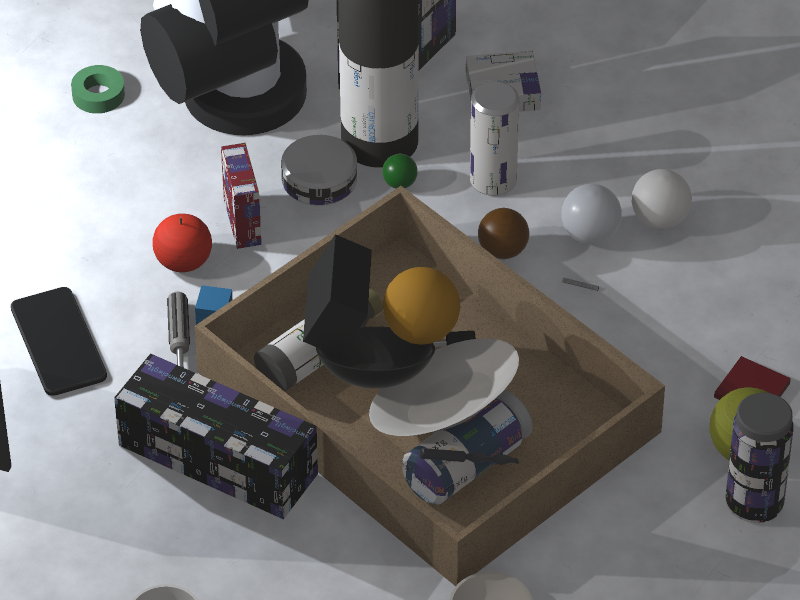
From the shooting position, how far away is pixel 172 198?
12.862 feet

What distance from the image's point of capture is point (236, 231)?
3846mm

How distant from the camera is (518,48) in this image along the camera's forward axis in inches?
160.74

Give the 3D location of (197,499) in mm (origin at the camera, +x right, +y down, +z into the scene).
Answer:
(-210, 207, 3628)

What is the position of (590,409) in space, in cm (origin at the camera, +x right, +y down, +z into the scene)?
(20.2, 11.6, 370.5)

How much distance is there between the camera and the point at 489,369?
12.026 feet

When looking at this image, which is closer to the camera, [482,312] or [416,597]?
[416,597]

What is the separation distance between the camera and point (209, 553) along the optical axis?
3.580 meters

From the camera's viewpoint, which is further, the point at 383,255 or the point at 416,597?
the point at 383,255

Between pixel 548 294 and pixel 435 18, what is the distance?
1.318 feet

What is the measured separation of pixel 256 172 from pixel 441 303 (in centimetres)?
39.2

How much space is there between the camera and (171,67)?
12.792 ft

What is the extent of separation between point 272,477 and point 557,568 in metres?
0.305

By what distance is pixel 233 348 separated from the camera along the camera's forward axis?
3.755m

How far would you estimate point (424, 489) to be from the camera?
3.599 meters

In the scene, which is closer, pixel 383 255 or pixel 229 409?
pixel 229 409

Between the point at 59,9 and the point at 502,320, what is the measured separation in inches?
28.18
